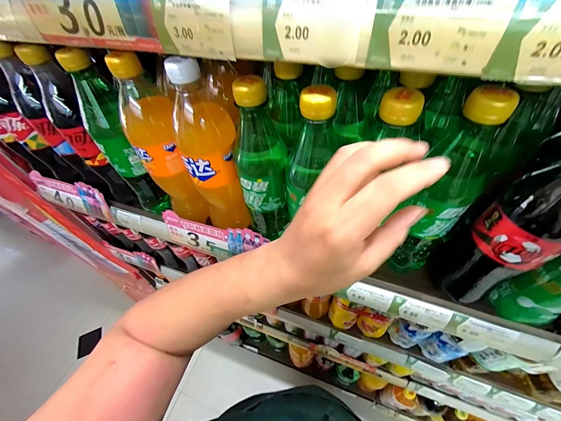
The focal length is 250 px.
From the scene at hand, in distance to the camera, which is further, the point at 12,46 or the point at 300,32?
the point at 12,46

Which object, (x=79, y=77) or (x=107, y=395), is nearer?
(x=107, y=395)

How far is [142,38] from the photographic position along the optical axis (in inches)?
8.57

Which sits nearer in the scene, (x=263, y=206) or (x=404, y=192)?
(x=404, y=192)

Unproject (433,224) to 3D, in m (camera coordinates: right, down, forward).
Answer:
(0.156, 0.014, 0.251)

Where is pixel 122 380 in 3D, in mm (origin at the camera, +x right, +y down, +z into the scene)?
(-137, 147, 213)

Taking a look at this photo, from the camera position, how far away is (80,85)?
0.281 m

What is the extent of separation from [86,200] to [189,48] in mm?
420

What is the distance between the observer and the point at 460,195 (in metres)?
0.227

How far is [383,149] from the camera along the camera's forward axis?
149mm

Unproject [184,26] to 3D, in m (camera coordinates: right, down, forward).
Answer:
(-0.076, -0.145, 0.193)

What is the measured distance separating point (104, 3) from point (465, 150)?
33.9cm

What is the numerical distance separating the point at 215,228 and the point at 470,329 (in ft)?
1.229

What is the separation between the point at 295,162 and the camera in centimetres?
24.4

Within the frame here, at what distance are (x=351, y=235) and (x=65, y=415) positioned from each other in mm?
252

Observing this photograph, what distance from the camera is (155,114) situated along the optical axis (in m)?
0.290

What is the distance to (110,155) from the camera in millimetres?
329

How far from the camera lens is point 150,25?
0.675 ft

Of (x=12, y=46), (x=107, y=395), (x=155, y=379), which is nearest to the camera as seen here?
(x=107, y=395)

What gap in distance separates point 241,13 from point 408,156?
159 mm

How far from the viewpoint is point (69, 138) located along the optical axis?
1.104ft

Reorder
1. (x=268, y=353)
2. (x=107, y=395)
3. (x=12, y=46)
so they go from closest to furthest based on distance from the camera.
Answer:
1. (x=107, y=395)
2. (x=12, y=46)
3. (x=268, y=353)

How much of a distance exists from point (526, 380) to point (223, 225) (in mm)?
640
